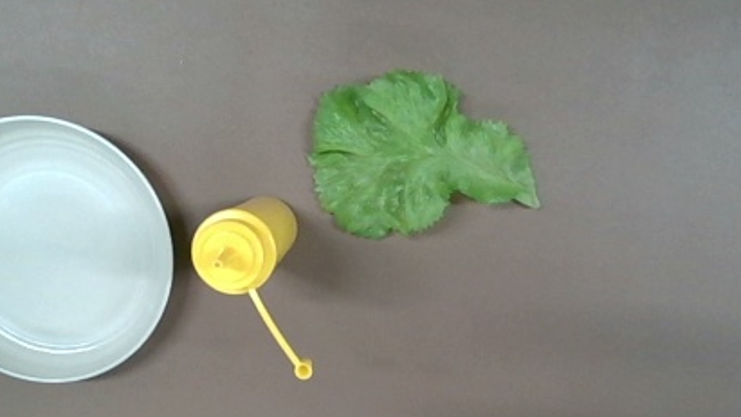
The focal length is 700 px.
Input: To crop the yellow squeeze bottle seen at (240, 242) out of the photo while keeping the leaf seen at (397, 148), which edge should you trim from: top or bottom?
Output: bottom
Input: Does dragging the yellow squeeze bottle seen at (240, 242) leftward take it away from the middle of the image?
Output: yes
Input: If we keep only the pixel columns to the right of the leaf seen at (397, 148)'s center, is the yellow squeeze bottle seen at (240, 242)'s center kept?
Output: no
